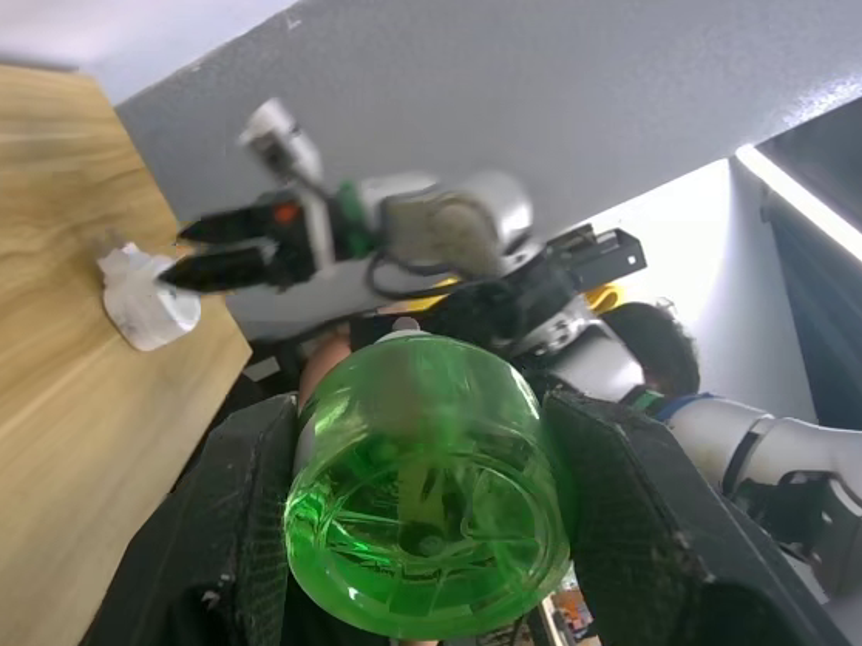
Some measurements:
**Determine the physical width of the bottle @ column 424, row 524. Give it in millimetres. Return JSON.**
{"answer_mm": 37}

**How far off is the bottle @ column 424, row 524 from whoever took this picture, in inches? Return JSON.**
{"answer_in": 3.4}

